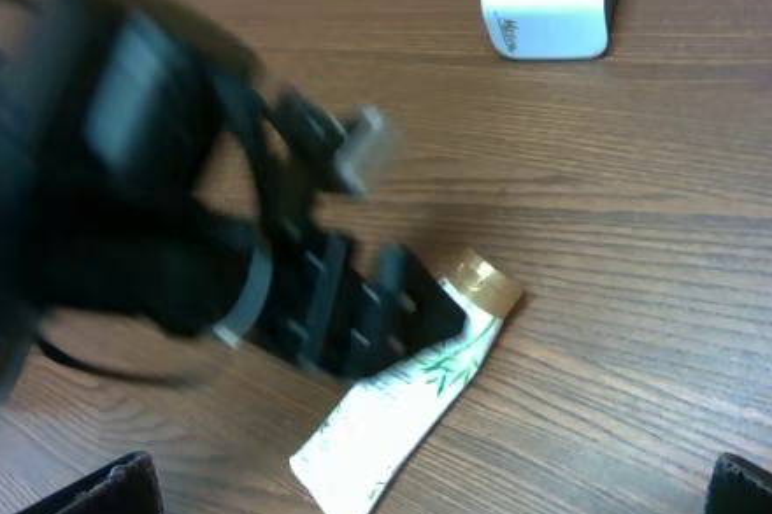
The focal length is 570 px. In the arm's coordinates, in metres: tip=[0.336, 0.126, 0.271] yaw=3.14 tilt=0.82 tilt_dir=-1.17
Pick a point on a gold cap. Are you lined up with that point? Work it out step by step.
Gold cap: at (492, 288)
Where the gripper would land if lowered vertically: (614, 467)
Gap right in the picture: about -0.063 m
Gap up in the picture: about 0.110 m
Picture right, in the arm's axes = (cos(yaw), sin(yaw)) = (cos(3.14), sin(3.14)) = (-1.000, 0.002)
Picture up, in the arm's axes = (-sin(yaw), cos(yaw)) = (-0.002, -1.000)
Move = gap right * picture right + gap up * picture up = -0.063 * (-1.000, 0.002) + 0.110 * (-0.002, -1.000) = (0.063, -0.110) m
Goal = tip + move = (0.336, 0.126) + (0.063, -0.110) = (0.399, 0.016) m
Distance to move = sqrt(0.063^2 + (-0.110)^2) = 0.127 m
Lined up (within 0.02 m)? 0.127 >= 0.02, so no
